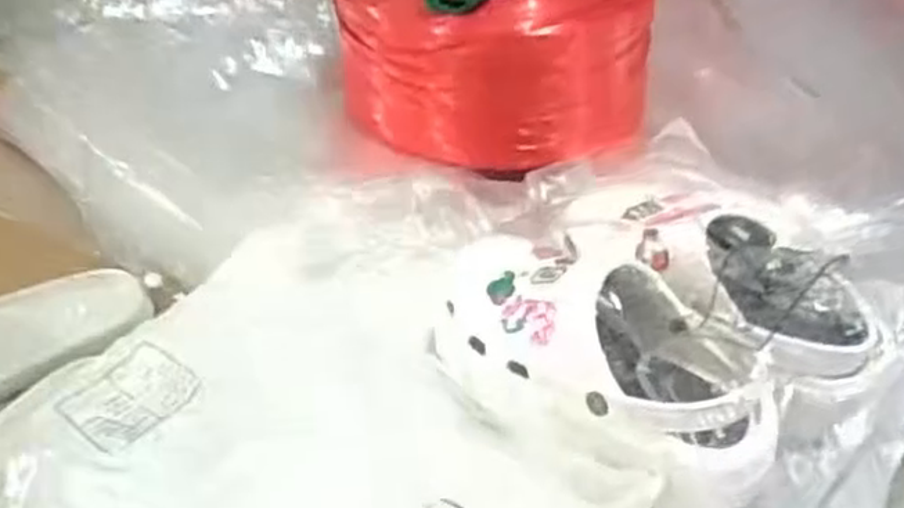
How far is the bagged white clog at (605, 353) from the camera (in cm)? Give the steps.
Endpoints: (446, 283), (775, 388)
Physical size ≈ 21.1 cm
Size in pixels = sqrt((775 - 446)^2 + (388 - 283)^2) = 345 px
Focal length ≈ 970 px
Distance from the camera = focal length * physical size / size in pixels = 970 * 21.1 / 345 = 59.3 cm
